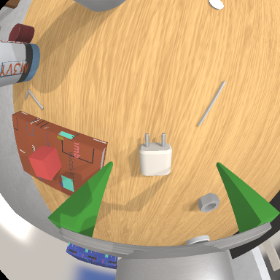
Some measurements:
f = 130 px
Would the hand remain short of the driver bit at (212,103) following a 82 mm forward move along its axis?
no
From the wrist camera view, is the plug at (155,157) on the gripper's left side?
yes
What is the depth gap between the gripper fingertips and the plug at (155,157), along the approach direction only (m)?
0.020 m
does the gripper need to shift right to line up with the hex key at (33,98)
no
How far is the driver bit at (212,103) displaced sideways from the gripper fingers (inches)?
right 2.3 in
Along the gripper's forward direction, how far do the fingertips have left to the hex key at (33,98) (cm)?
3.5 cm
